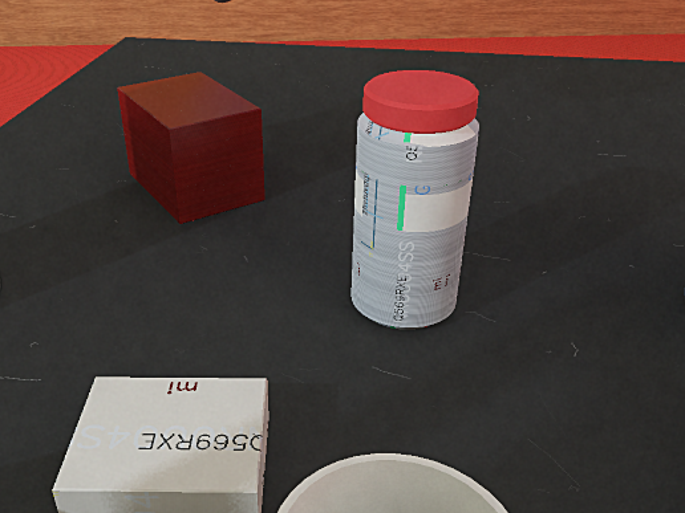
Give the 3D distance separating the jar @ (412,195) and the box @ (193,145). Report lengths in centimetres. Digits only.
20.0
Of the two, the box @ (193,145) and the jar @ (412,195), which one is farther back?
box
Next, the distance between the spot at (206,454) and the spot at (248,150). Report lengths in centimetres. Digits only.
28.7
